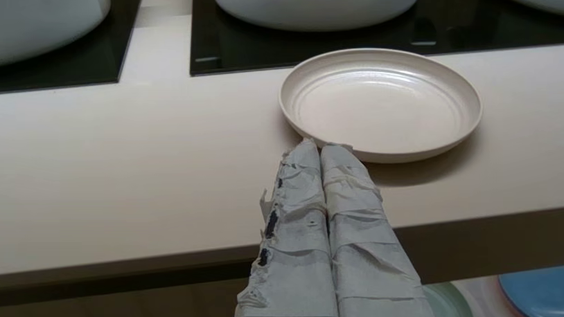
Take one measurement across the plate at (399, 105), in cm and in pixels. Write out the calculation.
Physical size ≈ 19.1 cm
Edge pixels: (280, 105), (481, 105)
Size in pixels = 481 − 280 = 201 px
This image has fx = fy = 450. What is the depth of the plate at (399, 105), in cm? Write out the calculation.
Distance from the camera = focal length × physical size ÷ size in pixels = 450 × 19.1 ÷ 201 = 42.8 cm
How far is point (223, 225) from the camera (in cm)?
34.8
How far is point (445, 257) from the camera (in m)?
0.37
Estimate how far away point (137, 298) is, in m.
0.35
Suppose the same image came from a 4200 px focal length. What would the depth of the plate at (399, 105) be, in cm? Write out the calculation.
Distance from the camera = focal length × physical size ÷ size in pixels = 4200 × 19.1 ÷ 201 = 399.1 cm
